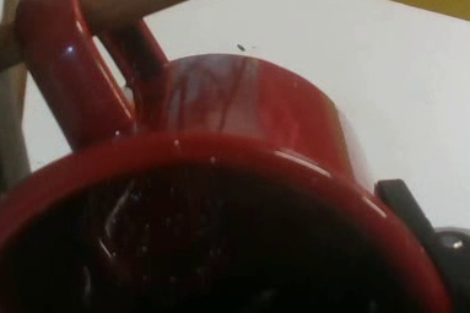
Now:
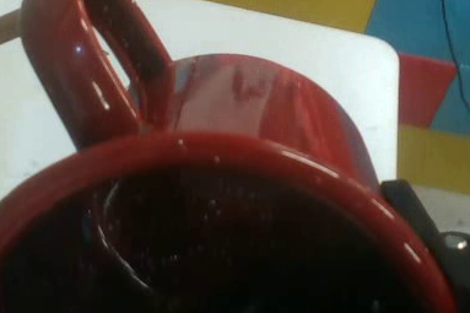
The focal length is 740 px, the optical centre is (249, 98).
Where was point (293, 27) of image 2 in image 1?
[467, 29]
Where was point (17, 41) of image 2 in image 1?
hidden
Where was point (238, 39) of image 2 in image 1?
[399, 40]
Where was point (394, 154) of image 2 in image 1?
out of view
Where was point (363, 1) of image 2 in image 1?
out of view
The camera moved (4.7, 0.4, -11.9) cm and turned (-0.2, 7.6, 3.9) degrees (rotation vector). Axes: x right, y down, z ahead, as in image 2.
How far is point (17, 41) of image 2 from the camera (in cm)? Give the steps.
Same point in image 1: hidden, so can't triangulate
Depth by eye ≈ 67.1 cm
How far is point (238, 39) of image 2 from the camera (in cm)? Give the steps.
Same point in image 1: (399, 40)
Lens distortion: small
With the camera's turn undone = (399, 40) rotated by (0.2, -7.6, -3.9) degrees = (295, 32)
Shift in x = 295 - 238 = 57 px
Pixels from centre = 295 - 249 = 46 px
Depth = (focal length · move right - pixels from centre · move ahead) / shift = (740 · 4.7 - 46 · (-11.9)) / 57 = (3478 - (-547.4)) / 57 = 4025.4 / 57 = 70.6 cm
